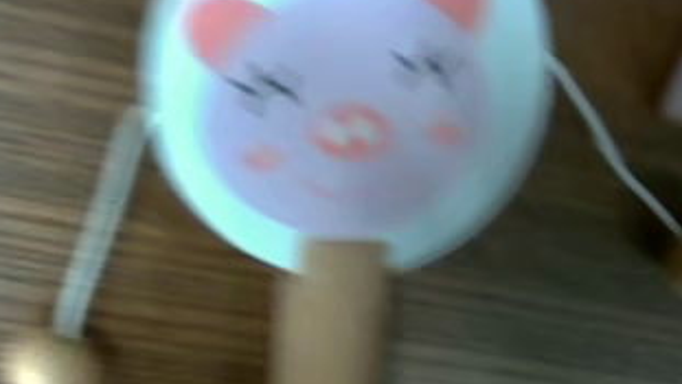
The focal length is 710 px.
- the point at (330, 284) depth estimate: 98 millimeters
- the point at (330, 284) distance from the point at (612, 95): 50 millimeters
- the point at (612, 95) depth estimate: 110 millimeters
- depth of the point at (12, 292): 99 millimeters
